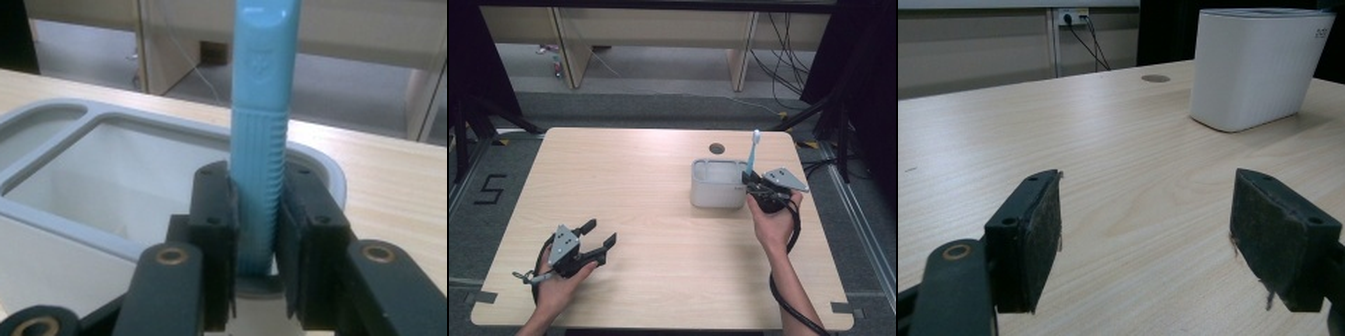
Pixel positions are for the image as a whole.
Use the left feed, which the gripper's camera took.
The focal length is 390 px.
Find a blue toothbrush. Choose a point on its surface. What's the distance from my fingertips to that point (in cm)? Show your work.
Where the fingertips would meet: at (246, 190), depth ≈ 11.2 cm
Blue toothbrush: at (264, 122), depth ≈ 8.1 cm
Forward = object depth − fingertip depth = 8.1 − 11.2 = -3.1 cm
Right of the fingertips ≈ 0.1 cm
Down from the fingertips ≈ -1.6 cm
Distance = √(forward² + right² + down²) = √((-3.1)² + 0.1² + (-1.6)²) = 3.5 cm
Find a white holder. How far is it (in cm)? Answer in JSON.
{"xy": [15, 222], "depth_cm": 12.3}
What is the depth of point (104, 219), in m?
0.209
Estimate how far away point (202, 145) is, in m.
0.172
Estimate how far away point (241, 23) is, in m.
0.074
